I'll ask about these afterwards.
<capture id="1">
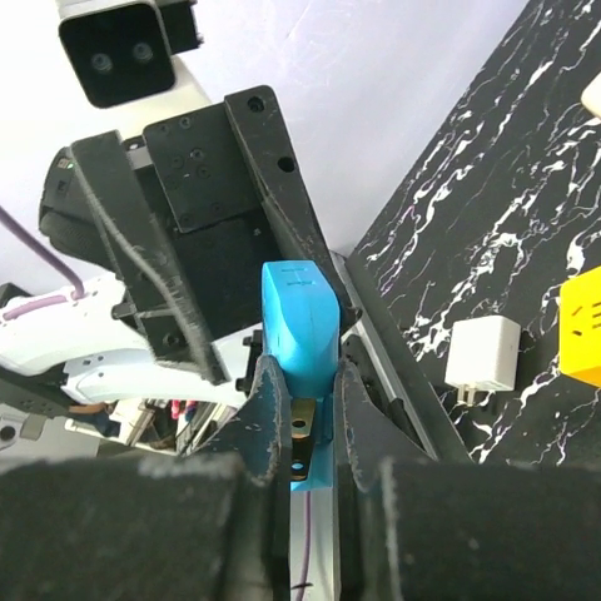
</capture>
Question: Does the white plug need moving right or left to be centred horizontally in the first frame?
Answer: left

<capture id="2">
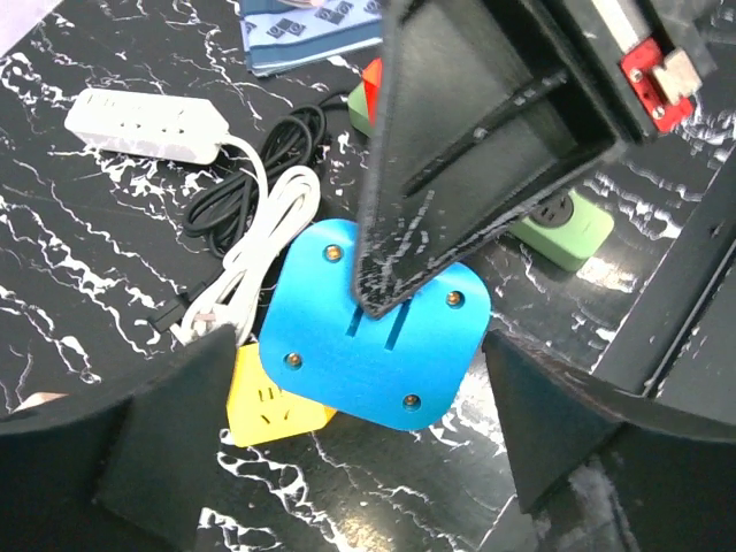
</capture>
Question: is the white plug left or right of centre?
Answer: left

